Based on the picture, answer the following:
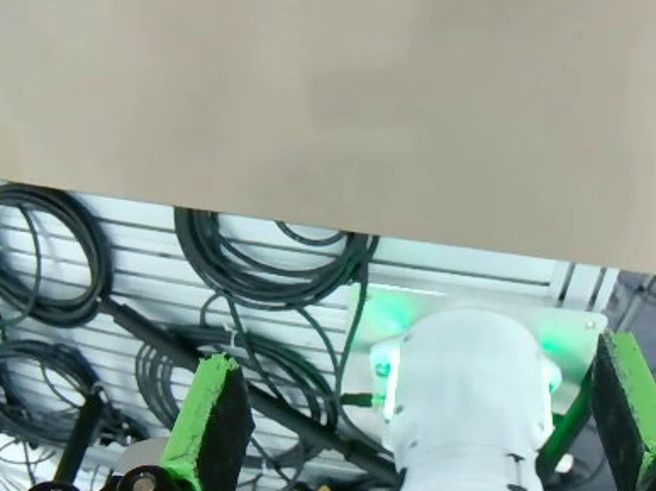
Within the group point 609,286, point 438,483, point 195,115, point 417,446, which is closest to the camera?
point 195,115

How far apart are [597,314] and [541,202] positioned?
257 millimetres

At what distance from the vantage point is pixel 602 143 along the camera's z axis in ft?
0.984

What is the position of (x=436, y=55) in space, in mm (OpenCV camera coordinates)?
(53, -95, 293)

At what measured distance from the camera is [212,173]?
355 mm

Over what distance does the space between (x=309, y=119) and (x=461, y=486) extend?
0.271 metres

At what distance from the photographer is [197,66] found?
1.048ft

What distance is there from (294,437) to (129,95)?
1.580ft

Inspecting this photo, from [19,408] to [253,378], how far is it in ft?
1.253

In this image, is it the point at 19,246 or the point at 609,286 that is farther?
the point at 19,246

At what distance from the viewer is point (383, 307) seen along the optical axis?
22.00 inches

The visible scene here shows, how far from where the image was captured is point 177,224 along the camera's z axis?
55.3 cm

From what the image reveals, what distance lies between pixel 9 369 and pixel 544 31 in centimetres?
74.6

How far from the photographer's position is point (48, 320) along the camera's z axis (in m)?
0.643

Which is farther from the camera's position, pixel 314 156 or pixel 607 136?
pixel 314 156

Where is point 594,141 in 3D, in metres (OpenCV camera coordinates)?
(0.140, -0.055, 0.300)

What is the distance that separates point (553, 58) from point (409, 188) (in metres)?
0.107

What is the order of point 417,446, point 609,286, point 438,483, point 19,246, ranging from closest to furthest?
point 438,483, point 417,446, point 609,286, point 19,246

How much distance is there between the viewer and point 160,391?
0.695 meters

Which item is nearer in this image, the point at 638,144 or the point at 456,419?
the point at 638,144

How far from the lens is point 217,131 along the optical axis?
0.339 metres

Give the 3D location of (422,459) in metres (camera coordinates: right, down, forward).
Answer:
(0.069, 0.163, 0.443)

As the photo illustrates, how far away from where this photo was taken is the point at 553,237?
1.107ft
